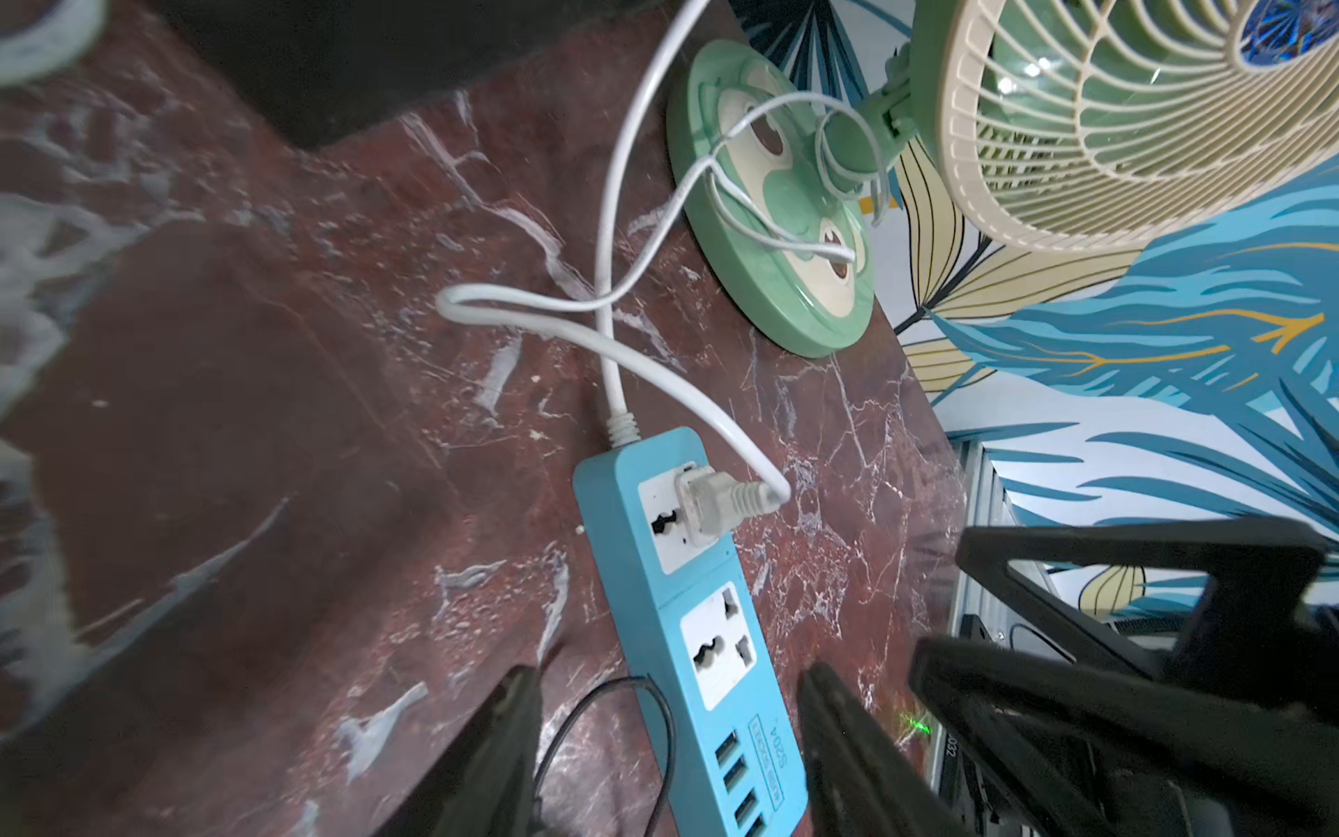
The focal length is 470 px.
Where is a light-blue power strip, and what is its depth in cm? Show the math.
Pixel: (676, 588)
Endpoints: (628, 664), (758, 624)
Span in the image = sqrt((758 - 628)**2 + (664 - 624)**2) = 136 px
Actual span ~ 5.6 cm
Depth = focal length * actual span / span in the image = 470 * 5.6 / 136 = 19.4 cm
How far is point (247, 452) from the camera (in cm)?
12.9
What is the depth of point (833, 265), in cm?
33.1
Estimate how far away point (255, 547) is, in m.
0.126
